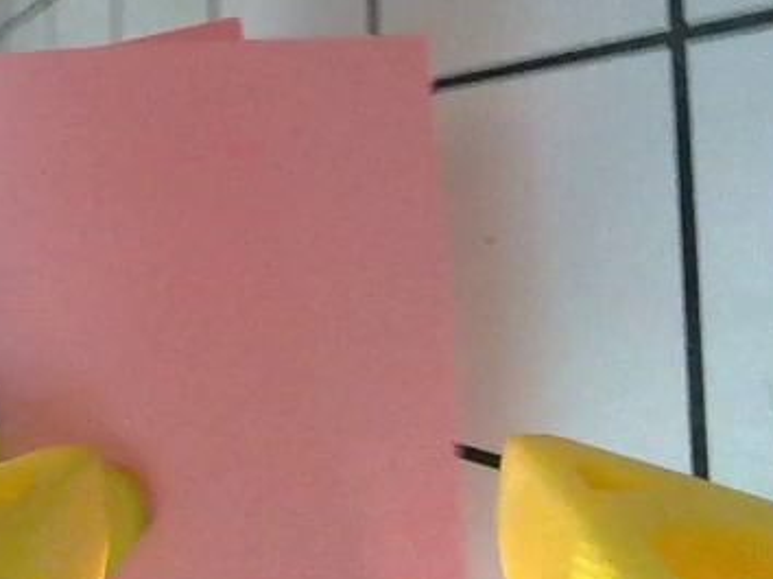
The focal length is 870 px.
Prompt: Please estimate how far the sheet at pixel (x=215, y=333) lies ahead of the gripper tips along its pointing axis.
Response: about 0.082m

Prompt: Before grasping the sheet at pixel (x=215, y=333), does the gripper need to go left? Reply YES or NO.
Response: YES

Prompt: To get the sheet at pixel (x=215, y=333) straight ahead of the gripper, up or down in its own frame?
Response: down

